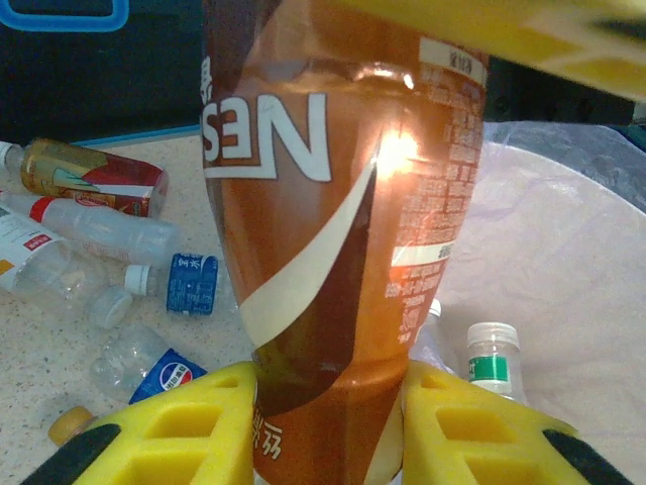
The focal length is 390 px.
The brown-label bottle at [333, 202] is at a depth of 2.4 in.
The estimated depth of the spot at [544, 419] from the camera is 2.6 in.
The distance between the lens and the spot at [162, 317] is 16.6 in.
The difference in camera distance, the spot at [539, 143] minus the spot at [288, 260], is 7.8 in.
